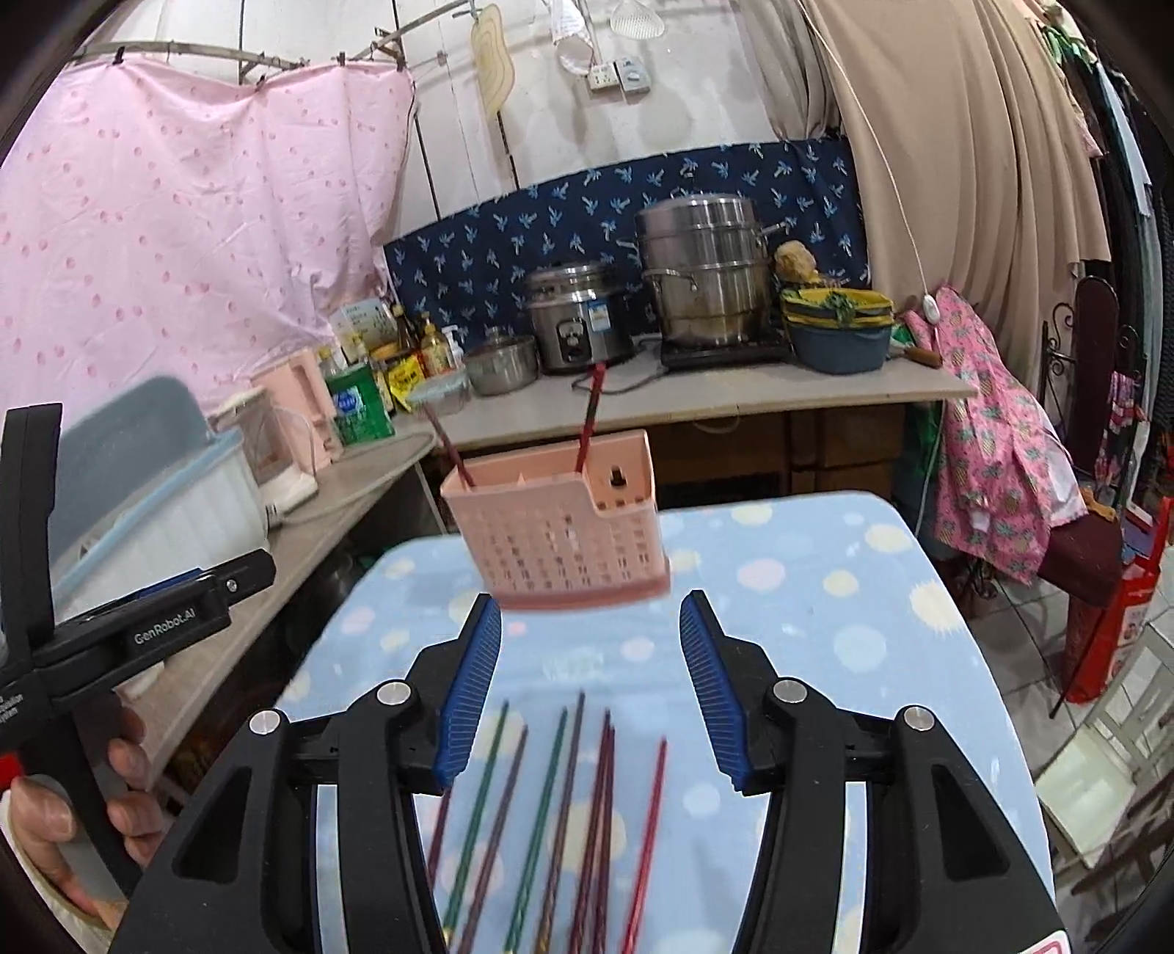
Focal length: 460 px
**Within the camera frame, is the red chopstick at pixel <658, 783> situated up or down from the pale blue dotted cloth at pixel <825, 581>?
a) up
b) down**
b) down

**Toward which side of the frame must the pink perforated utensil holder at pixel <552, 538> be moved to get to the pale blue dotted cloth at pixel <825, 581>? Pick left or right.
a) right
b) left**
a) right

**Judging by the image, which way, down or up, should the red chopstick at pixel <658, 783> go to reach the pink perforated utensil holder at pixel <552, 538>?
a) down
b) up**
b) up

